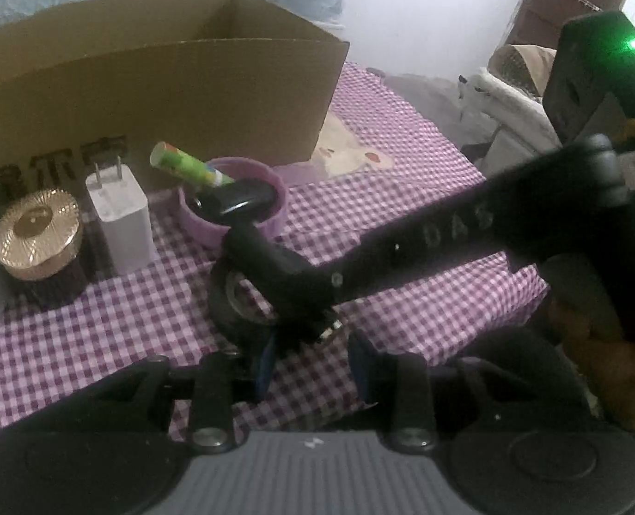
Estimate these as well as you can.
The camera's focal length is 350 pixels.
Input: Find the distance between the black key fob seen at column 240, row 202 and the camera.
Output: 200 millimeters
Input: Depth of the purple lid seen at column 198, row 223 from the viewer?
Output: 191 millimeters
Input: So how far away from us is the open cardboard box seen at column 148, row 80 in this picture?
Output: 159 millimeters
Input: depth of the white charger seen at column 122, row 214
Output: 160 millimeters
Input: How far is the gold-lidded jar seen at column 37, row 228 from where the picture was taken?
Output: 142 millimeters
